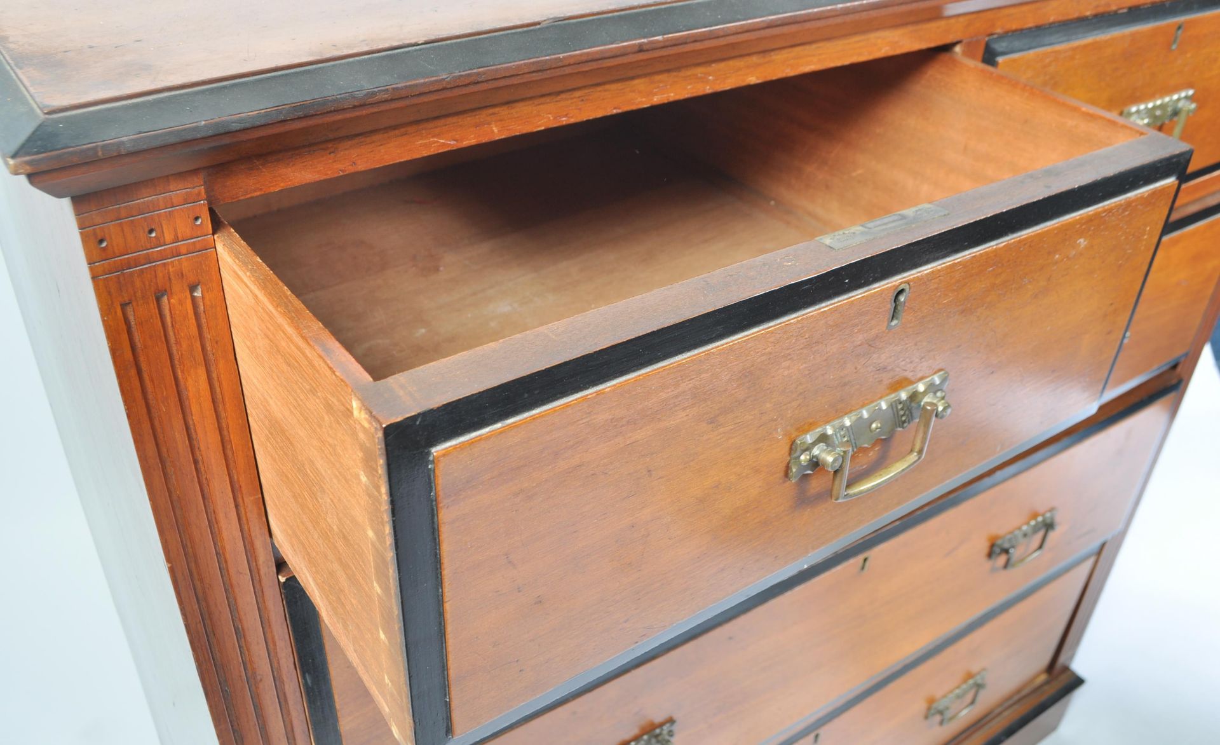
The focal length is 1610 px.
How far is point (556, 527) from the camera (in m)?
0.795
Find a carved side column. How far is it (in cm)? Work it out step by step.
Pixel: (196, 449)
Edges: (137, 185), (264, 742)
Size in pixels = sqrt((264 - 137)^2 + (742 - 185)^2) = 571 px
Physical size ≈ 31.2 cm
Distance = focal length * physical size / size in pixels = 1610 * 31.2 / 571 = 88.0 cm
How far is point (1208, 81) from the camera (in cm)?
130.8
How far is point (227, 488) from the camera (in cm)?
90.4
